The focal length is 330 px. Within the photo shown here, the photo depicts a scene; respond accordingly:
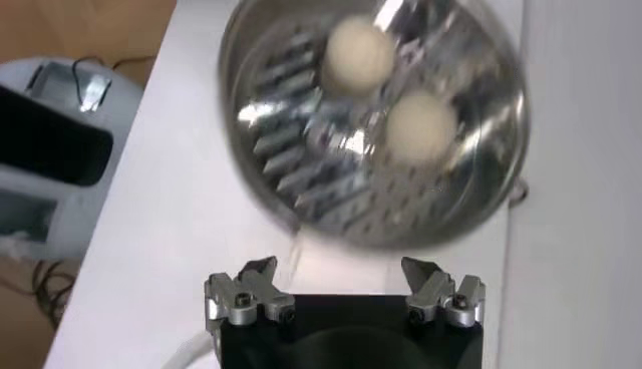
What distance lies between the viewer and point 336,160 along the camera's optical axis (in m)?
0.346

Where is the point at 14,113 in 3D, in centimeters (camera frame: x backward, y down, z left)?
(-70.2, -15.5, 66.8)

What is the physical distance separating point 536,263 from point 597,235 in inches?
5.25

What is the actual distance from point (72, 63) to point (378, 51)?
1.028 meters

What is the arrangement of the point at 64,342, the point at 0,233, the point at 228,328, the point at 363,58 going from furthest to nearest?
the point at 0,233
the point at 64,342
the point at 363,58
the point at 228,328

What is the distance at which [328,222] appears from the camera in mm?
333

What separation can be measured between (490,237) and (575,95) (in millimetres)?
323

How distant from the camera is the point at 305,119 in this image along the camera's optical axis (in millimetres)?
349

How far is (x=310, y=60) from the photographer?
1.193 ft

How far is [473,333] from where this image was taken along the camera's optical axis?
144 mm

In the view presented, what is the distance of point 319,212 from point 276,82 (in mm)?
146

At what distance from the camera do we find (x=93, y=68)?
967mm

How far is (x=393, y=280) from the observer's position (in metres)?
0.484

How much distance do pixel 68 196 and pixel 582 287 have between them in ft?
3.824

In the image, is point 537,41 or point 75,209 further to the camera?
point 75,209

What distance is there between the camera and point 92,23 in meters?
1.206

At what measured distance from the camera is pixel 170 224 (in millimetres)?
446

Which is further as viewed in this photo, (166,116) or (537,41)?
(537,41)

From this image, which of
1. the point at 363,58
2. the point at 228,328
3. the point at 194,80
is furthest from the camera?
the point at 194,80

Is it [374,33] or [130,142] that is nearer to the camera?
[374,33]

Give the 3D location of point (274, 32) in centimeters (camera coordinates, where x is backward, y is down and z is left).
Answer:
(-35.9, -16.8, 5.5)

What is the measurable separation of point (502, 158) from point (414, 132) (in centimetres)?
8.6

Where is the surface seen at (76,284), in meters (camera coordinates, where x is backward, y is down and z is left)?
(-0.414, 0.125, 0.316)
